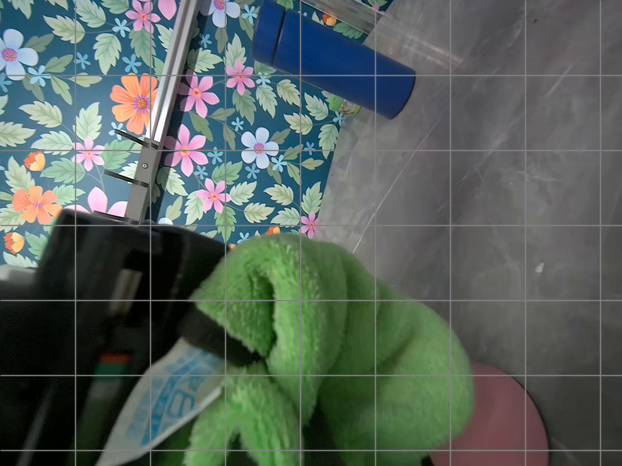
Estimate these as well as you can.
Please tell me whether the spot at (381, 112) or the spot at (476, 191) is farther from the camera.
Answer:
the spot at (381, 112)
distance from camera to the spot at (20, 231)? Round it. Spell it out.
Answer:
forty-eight centimetres
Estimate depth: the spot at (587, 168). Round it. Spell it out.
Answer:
seventeen centimetres
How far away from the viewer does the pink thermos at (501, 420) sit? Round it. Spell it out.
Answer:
sixteen centimetres
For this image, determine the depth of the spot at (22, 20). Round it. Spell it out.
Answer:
forty-six centimetres
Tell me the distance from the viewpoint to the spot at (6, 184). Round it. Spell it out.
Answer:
forty-seven centimetres
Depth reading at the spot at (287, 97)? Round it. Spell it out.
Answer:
sixty-two centimetres
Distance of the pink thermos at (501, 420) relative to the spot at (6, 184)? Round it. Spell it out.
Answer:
eighty centimetres
